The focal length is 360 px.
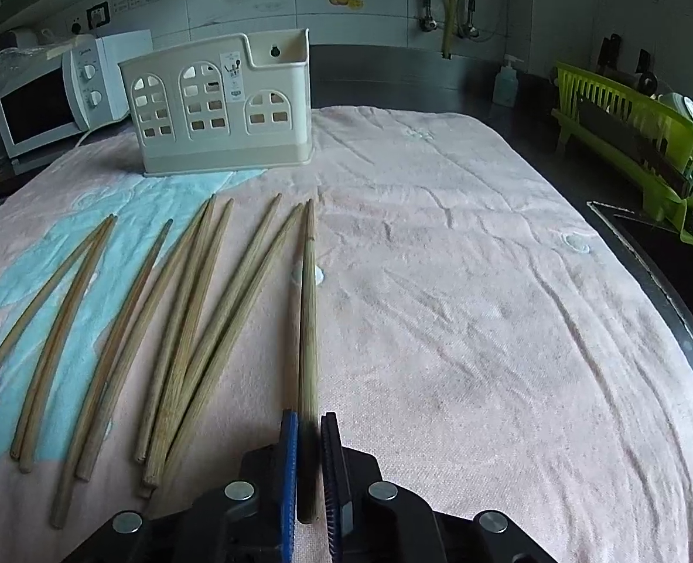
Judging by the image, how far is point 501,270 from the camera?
22.9cm

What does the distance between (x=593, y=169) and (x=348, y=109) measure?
0.45 metres

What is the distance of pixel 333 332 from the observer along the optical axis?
0.600 feet

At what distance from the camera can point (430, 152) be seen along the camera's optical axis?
0.40 metres

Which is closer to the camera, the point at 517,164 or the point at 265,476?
the point at 265,476

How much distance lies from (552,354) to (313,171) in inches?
10.43

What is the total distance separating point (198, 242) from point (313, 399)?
15.1 cm

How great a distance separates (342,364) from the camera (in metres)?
0.17

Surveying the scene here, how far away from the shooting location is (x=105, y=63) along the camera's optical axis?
1.988 ft

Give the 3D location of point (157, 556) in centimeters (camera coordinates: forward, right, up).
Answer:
(5.2, -3.9, -5.7)

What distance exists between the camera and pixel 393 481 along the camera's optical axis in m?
0.12

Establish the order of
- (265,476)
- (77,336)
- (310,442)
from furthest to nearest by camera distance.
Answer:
(77,336), (310,442), (265,476)

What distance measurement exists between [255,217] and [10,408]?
22.1 centimetres

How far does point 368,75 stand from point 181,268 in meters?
1.02

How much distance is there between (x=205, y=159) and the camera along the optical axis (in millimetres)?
344

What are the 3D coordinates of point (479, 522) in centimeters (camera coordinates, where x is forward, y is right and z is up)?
(6.2, 3.1, -5.1)

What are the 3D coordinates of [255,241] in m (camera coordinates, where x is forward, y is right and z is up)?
(0.242, -0.062, 0.029)

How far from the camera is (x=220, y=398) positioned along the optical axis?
150 mm

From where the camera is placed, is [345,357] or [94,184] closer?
[345,357]

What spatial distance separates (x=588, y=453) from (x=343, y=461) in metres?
0.13

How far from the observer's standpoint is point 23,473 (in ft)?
0.34

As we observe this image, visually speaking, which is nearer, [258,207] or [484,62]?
[258,207]

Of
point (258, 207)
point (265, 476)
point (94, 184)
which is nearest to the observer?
point (265, 476)
